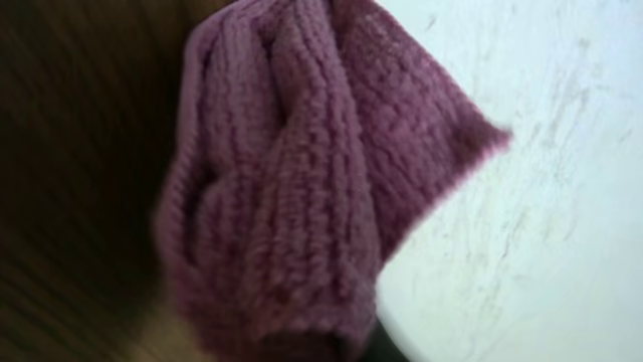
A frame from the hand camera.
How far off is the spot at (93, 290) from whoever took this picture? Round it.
0.10 meters.
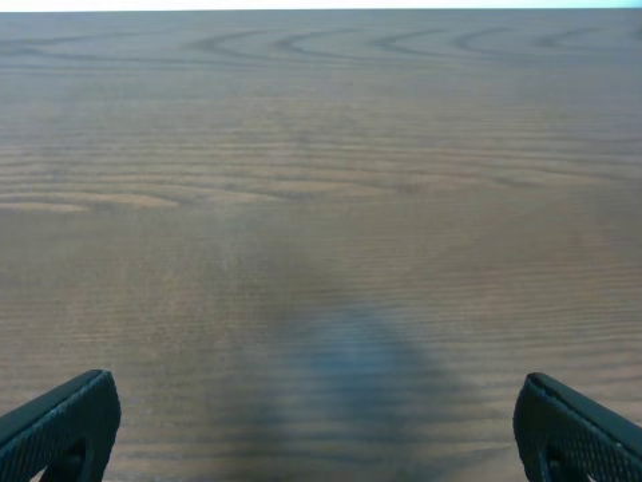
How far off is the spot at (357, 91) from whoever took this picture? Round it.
0.42 meters.
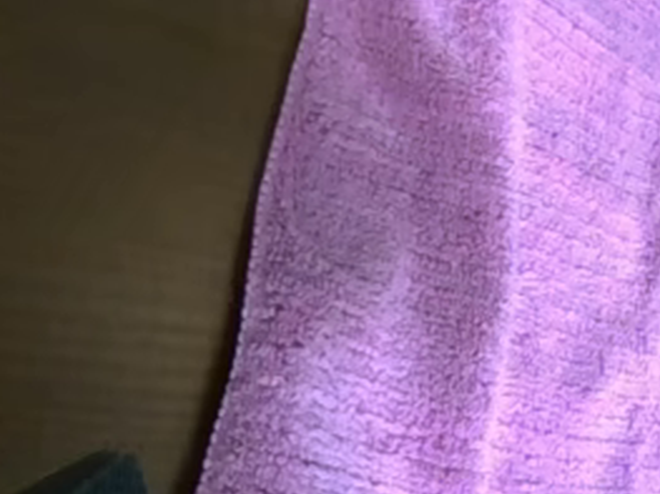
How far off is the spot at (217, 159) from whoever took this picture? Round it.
0.20 meters.
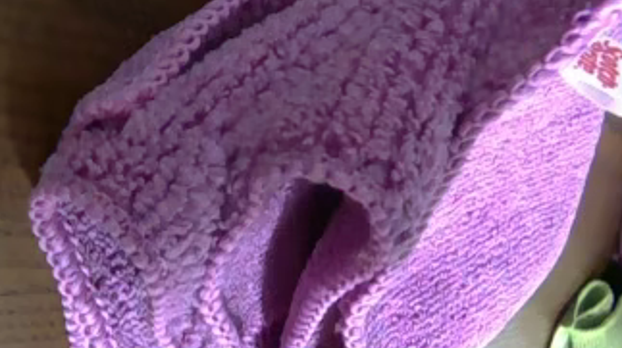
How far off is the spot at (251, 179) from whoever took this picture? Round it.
0.08 meters.
